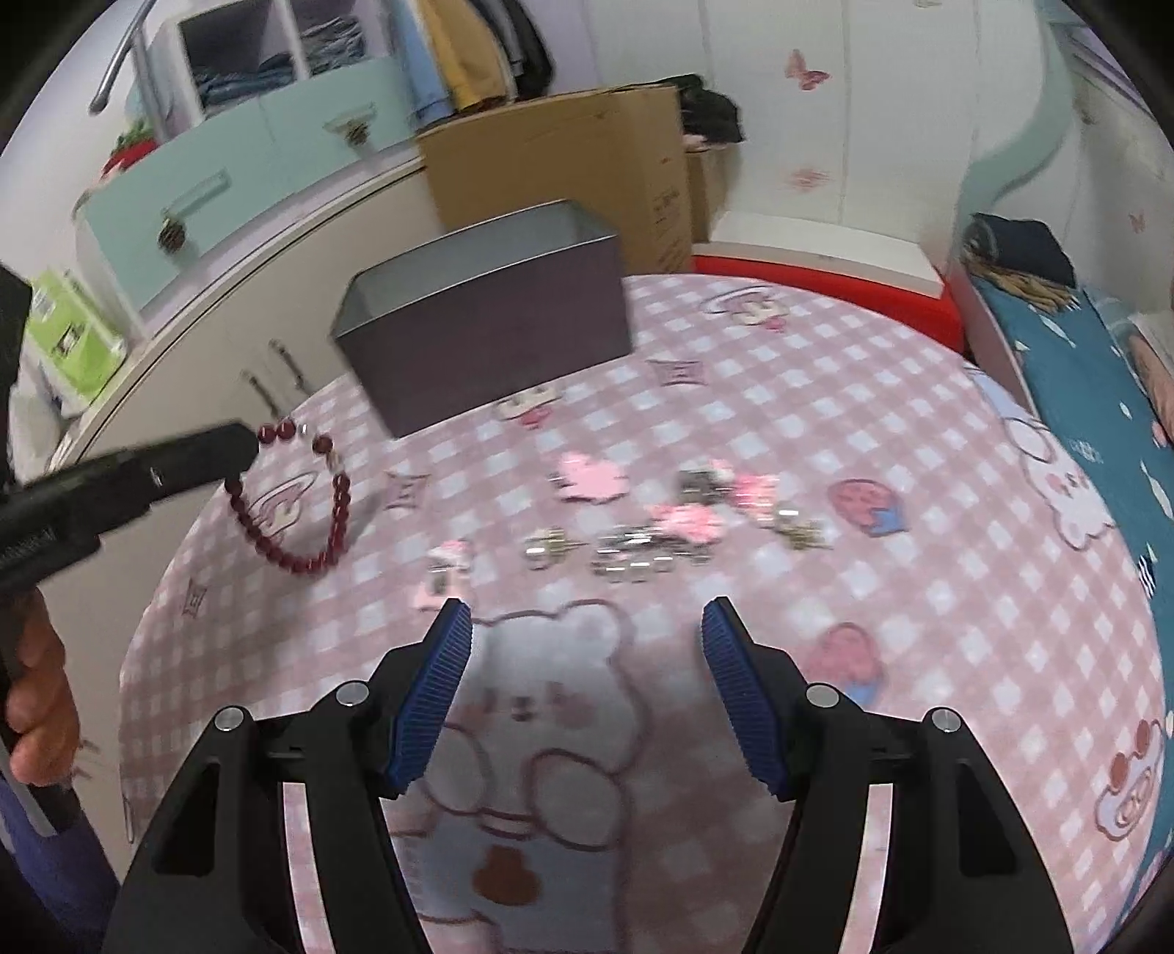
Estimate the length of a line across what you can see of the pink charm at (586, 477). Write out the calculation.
Physical size ~ 2.9 cm
Edges: (557, 475), (627, 482)
Size in pixels = sqrt((627 - 557)**2 + (482 - 475)**2) = 70 px
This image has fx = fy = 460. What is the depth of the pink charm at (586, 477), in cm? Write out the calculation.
Distance from the camera = focal length * physical size / size in pixels = 460 * 2.9 / 70 = 19.1 cm
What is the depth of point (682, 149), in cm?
75.5
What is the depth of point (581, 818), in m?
0.11
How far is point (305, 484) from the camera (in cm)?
21.9
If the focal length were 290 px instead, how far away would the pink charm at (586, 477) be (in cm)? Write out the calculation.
Distance from the camera = focal length * physical size / size in pixels = 290 * 2.9 / 70 = 12.0 cm
